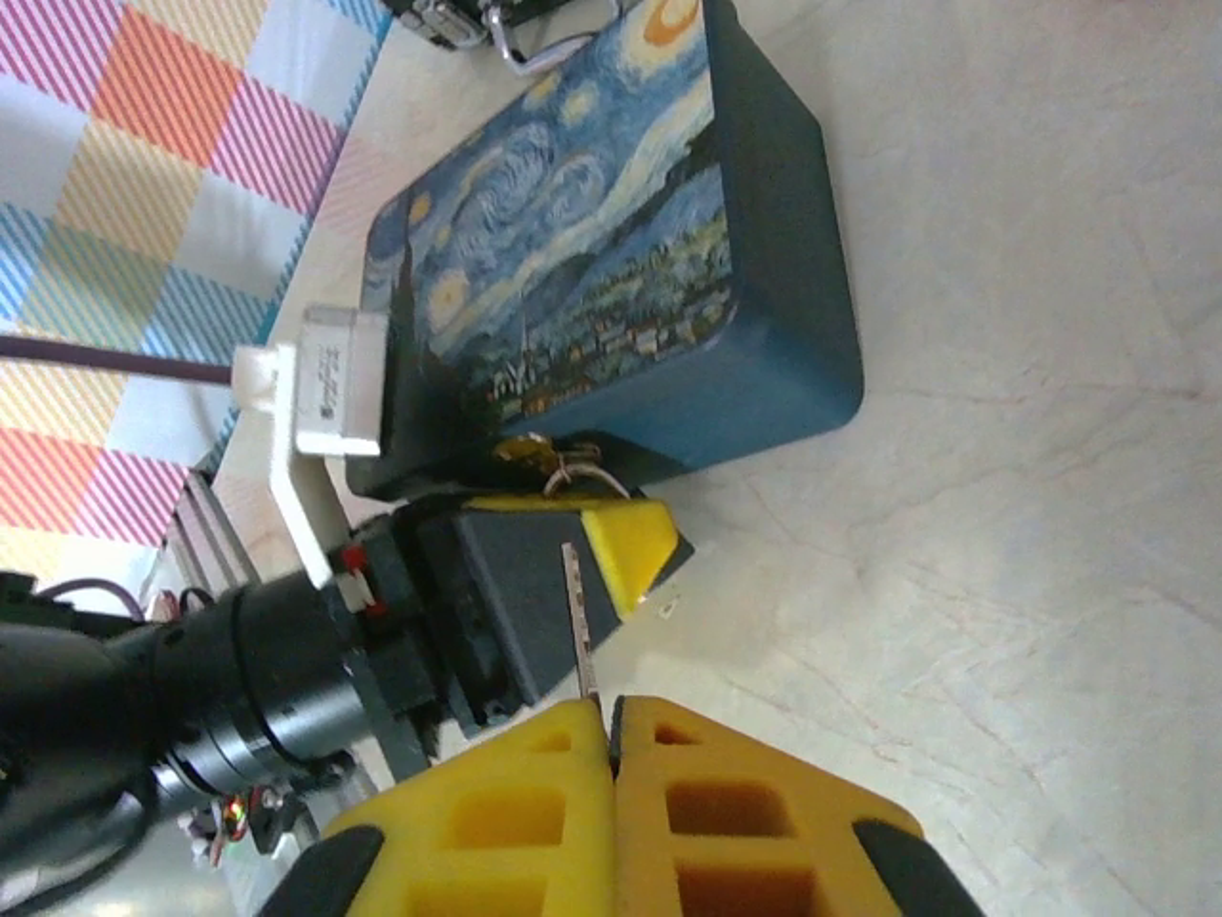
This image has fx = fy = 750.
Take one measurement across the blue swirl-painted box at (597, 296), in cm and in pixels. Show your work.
True span ≈ 13.0 cm
Opposite edges: (583, 52), (607, 460)
Span in the image = √((607 − 583)² + (460 − 52)²) = 409 px
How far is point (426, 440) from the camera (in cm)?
24.9
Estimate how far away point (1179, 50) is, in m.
0.190
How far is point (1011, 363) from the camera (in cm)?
20.0
